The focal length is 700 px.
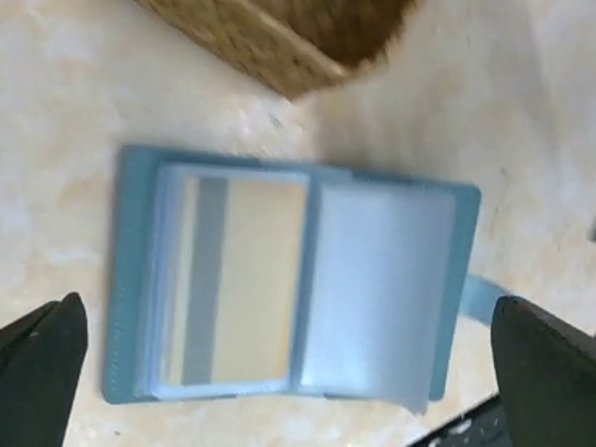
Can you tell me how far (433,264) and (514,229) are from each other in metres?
0.070

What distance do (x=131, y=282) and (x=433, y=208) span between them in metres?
0.137

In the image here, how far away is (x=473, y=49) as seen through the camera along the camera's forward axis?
34.1 cm

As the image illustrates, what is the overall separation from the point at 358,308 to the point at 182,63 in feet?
0.426

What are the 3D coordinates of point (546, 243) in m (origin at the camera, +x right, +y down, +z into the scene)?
(0.134, 0.011, 0.379)

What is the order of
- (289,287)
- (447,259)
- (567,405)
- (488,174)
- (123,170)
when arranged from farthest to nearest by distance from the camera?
(488,174)
(447,259)
(289,287)
(123,170)
(567,405)

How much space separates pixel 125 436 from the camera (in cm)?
29.1

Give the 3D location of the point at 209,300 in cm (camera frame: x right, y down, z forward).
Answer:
(-3.6, 3.1, 28.5)

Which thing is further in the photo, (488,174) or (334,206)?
(488,174)

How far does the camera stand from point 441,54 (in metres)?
0.334

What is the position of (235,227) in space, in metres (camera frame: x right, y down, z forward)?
(-0.026, 0.002, 0.288)

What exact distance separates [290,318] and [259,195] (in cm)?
5.5

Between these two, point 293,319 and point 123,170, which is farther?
point 293,319

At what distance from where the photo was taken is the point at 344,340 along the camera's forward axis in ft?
1.025

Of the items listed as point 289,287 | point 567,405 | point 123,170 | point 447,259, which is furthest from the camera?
point 447,259

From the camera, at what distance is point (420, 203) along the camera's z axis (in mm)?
316

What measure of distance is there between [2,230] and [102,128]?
0.177 ft

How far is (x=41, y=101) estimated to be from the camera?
25.9cm

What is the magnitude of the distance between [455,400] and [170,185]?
19.4cm

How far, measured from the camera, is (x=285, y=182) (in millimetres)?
298

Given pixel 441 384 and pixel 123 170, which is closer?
pixel 123 170

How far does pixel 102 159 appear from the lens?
0.892ft

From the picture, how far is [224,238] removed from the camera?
11.23 inches
